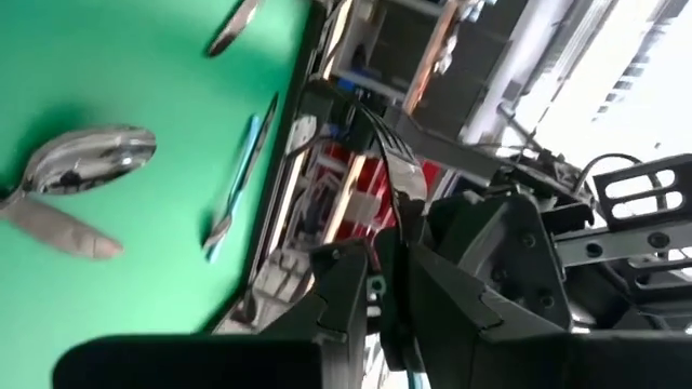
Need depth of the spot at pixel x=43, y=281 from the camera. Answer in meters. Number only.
0.21
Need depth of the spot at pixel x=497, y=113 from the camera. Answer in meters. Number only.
3.80
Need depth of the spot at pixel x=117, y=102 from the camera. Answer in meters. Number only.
0.20
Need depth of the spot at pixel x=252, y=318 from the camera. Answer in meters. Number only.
0.64
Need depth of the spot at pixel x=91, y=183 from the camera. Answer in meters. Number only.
0.18
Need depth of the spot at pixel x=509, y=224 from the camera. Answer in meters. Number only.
0.14
